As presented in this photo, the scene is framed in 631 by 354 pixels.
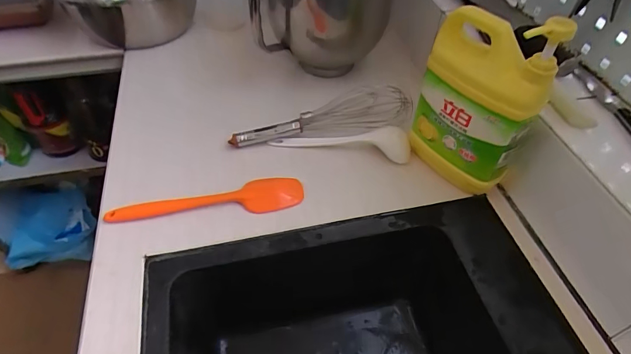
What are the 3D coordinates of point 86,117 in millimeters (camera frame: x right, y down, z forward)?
(-672, -176, 1160)

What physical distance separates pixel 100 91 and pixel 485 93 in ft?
3.638

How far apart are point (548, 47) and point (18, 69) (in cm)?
108.3

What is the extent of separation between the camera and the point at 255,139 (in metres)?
0.634

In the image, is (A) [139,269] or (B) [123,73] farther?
(B) [123,73]

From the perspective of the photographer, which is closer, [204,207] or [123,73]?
[204,207]

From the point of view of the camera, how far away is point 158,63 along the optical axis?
2.841 feet

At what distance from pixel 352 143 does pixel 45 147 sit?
1.074m

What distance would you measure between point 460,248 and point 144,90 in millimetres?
725

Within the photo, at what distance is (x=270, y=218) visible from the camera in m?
0.543

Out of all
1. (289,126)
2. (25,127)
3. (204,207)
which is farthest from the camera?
(25,127)

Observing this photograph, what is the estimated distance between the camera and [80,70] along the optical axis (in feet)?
2.986

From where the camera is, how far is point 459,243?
52.5 centimetres

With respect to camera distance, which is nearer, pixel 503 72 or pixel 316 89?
pixel 503 72

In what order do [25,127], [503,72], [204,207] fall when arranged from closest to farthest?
[503,72], [204,207], [25,127]

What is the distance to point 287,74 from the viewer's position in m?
0.851

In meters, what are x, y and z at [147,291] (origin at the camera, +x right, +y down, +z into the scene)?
(-0.200, 0.137, 0.470)

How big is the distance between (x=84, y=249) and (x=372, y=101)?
1.227 meters

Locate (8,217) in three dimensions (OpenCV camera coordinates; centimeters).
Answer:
(-107.3, 14.0, 137.9)

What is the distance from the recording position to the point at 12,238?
135.5 centimetres

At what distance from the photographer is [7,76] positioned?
94.7 cm

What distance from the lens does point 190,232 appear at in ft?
1.720

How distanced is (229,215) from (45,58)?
0.707m
